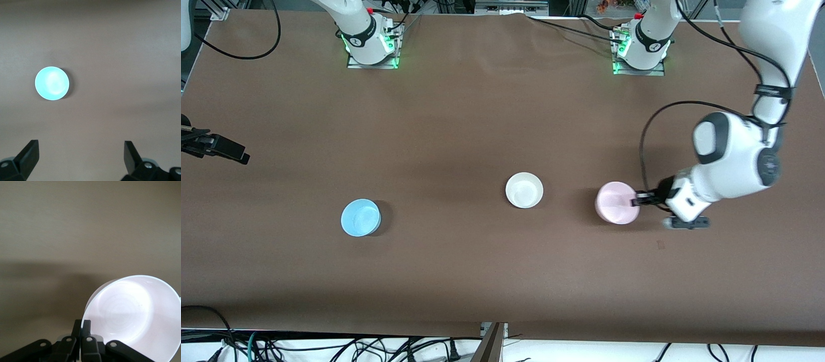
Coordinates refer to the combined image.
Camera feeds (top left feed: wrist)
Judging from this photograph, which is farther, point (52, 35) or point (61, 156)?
point (61, 156)

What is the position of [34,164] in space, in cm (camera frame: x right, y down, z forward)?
(-5.4, 7.3, 14.2)

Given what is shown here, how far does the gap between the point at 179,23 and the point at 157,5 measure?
0.10 m

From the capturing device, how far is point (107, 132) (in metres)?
0.59

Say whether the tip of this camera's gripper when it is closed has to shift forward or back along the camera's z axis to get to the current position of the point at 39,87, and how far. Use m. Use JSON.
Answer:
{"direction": "forward", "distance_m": 0.373}

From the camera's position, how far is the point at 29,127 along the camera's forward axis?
22.98 inches

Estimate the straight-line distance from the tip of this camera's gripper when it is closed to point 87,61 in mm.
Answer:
421

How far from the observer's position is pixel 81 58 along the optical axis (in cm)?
54.6

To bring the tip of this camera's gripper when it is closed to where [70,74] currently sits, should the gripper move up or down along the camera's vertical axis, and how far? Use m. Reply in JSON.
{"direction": "up", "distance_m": 0.121}

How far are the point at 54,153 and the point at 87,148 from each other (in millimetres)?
140

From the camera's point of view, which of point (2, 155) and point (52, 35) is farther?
point (2, 155)

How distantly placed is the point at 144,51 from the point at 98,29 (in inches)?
7.53

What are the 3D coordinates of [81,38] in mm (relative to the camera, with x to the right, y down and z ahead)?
(-32, -192, 536)

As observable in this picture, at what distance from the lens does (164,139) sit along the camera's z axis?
1.939 ft

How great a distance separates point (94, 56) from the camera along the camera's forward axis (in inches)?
21.46

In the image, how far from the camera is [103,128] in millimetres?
584

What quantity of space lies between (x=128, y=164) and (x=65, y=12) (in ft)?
1.77

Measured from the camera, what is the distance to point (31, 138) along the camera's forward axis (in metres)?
0.59

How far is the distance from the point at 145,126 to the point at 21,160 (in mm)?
551

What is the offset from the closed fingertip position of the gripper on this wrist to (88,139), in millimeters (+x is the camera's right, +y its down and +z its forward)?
(0, 139, 427)

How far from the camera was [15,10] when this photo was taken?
52.2cm

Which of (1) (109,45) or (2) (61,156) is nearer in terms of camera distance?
(1) (109,45)

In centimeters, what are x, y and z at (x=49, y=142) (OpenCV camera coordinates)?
(-16.6, 21.1, 59.2)

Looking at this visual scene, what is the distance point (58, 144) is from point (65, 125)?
86mm

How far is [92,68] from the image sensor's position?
55.2 centimetres
